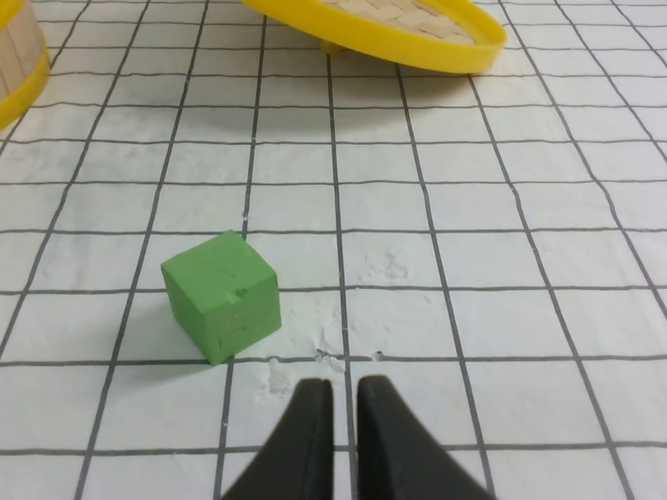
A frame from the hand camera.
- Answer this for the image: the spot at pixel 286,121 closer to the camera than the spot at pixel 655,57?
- yep
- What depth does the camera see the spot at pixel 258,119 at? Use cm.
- 39.5cm
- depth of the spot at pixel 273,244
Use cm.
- 31.1cm
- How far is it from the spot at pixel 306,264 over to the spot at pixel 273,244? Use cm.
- 2.2cm
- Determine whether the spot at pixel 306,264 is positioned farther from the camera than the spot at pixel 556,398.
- yep
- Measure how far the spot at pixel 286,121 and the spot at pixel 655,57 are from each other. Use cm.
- 27.7cm
